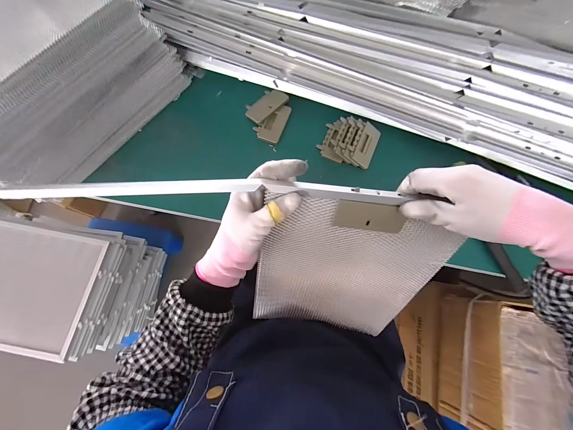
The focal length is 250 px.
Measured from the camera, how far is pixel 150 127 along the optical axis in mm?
511

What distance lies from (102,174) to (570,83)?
86.6 cm

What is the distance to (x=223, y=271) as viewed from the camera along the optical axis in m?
0.303

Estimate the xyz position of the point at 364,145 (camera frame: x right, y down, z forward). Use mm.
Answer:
(152, -134, 490)

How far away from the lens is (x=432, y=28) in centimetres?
46.9

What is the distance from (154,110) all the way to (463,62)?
1.940 feet

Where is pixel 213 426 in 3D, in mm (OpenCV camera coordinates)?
(-58, 167, 199)

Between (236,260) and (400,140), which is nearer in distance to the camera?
(236,260)

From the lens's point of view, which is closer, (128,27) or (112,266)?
(128,27)

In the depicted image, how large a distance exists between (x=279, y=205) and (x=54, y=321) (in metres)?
0.886

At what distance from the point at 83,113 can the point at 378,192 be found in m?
0.469

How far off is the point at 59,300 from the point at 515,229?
104.0 centimetres

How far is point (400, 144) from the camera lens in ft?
1.637

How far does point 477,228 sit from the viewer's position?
0.239m

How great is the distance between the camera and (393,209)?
0.959 ft

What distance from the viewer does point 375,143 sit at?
501 millimetres

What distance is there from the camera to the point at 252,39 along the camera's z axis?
17.99 inches

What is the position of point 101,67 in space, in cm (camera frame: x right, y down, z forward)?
(-28.0, -22.3, 38.1)

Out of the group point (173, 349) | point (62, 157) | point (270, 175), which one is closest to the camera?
point (270, 175)

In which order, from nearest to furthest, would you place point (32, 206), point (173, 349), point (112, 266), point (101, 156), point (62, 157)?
point (173, 349)
point (62, 157)
point (101, 156)
point (112, 266)
point (32, 206)

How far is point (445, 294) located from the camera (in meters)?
0.698

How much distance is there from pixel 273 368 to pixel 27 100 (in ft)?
1.560

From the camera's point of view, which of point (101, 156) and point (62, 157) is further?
point (101, 156)
